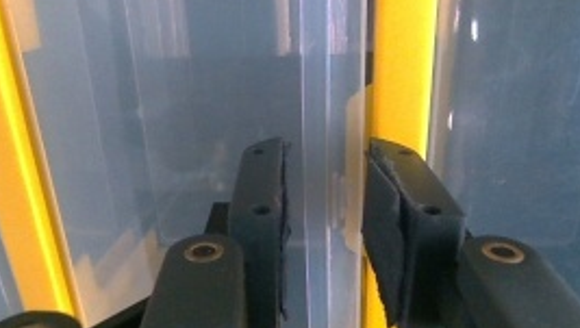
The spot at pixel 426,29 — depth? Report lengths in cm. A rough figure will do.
9

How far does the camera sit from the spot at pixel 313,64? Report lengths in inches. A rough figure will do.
3

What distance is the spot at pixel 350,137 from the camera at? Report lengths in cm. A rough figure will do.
9

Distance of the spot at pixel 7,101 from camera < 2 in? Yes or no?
no

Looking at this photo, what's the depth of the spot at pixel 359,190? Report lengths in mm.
95

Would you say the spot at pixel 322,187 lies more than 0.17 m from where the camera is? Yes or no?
no

